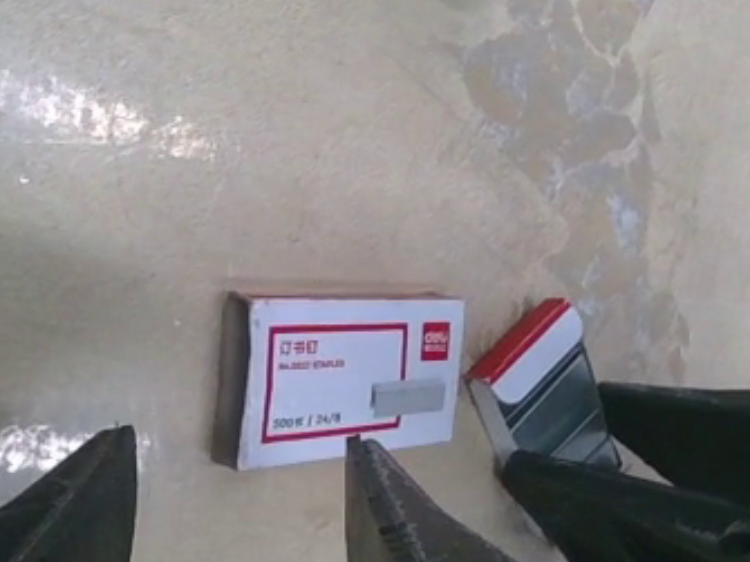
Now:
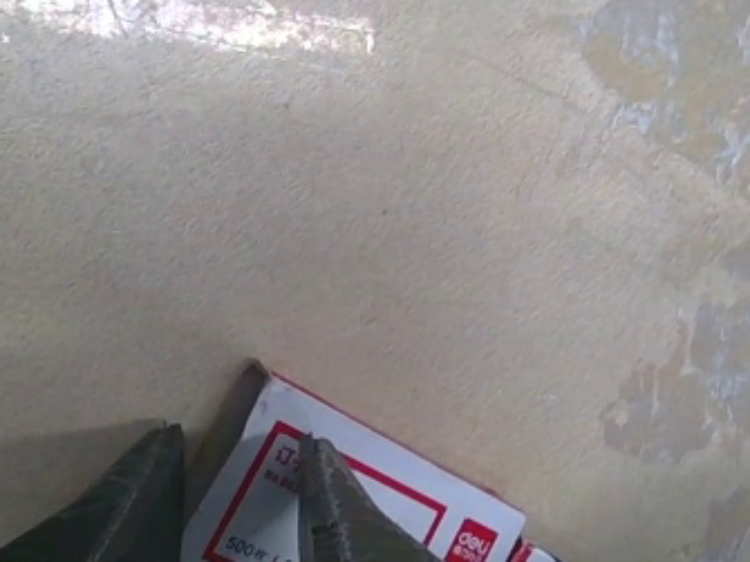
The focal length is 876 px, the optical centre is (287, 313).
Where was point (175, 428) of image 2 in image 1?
moved
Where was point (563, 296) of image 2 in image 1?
[433, 258]
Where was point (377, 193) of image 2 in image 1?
[313, 140]
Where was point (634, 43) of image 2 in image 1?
[498, 78]
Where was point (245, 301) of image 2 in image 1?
[209, 198]
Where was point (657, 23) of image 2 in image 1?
[514, 68]
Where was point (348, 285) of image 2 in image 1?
[283, 206]
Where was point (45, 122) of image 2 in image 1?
[90, 17]
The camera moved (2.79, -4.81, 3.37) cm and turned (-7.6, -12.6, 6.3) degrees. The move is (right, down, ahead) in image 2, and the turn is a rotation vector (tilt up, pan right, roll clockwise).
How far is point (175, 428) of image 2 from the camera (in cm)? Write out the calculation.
Same point in image 1: it moved, so can't triangulate
Estimated depth: about 14.9 cm
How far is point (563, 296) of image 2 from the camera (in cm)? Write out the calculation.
Same point in image 1: (433, 258)
Lens distortion: small
Corrected for the turn = (433, 258) rotated by (7.6, 12.6, -6.3) degrees = (632, 104)
Parallax in y = 104 - 296 = -192 px
Pixels from centre = 104 - 313 = -209 px
Depth = (focal length * move down - pixels from centre * move ahead) / parallax = (876 * (-4.81) - (-209) * 3.37) / (-192) = (-4213.56 - (-704.33)) / (-192) = -3509.23 / (-192) = 18.3 cm
